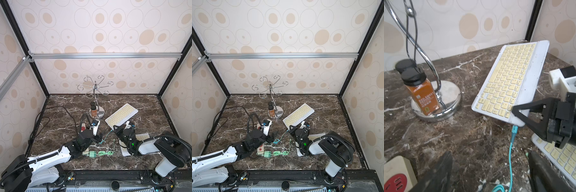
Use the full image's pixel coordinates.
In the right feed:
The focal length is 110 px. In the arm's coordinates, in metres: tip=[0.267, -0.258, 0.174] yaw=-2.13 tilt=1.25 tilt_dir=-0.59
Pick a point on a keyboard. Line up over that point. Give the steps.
Keyboard: pixel (512, 79)
Going straight down, the gripper lands at: (483, 186)
Offset right in the image ≈ 0.065 m
Offset up in the image ≈ 0.199 m
Image right, in the arm's axes = (cos(yaw), sin(yaw)) = (cos(-2.13), sin(-2.13)) = (-0.531, -0.848)
Image up, in the arm's axes = (-sin(yaw), cos(yaw)) = (0.848, -0.531)
Move = offset right * image right + offset up * image up = 0.065 * (-0.531, -0.848) + 0.199 * (0.848, -0.531) = (0.134, -0.161) m
New position = tip + move = (0.267, -0.258) + (0.134, -0.161) = (0.401, -0.419) m
Distance to move = sqrt(0.134^2 + (-0.161)^2) = 0.209 m
Lined up already (within 0.02 m)? 0.209 >= 0.02, so no
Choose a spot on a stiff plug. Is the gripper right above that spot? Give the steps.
Stiff plug: pixel (515, 130)
Going straight down, the gripper lands at: (483, 186)
Offset right in the image ≈ 0.059 m
Offset up in the image ≈ 0.076 m
Image right, in the arm's axes = (cos(yaw), sin(yaw)) = (cos(-2.13), sin(-2.13)) = (-0.531, -0.848)
Image up, in the arm's axes = (-sin(yaw), cos(yaw)) = (0.848, -0.531)
Move = offset right * image right + offset up * image up = 0.059 * (-0.531, -0.848) + 0.076 * (0.848, -0.531) = (0.033, -0.090) m
New position = tip + move = (0.267, -0.258) + (0.033, -0.090) = (0.300, -0.348) m
Distance to move = sqrt(0.033^2 + (-0.090)^2) = 0.096 m
Lined up (within 0.02 m)? 0.096 >= 0.02, so no
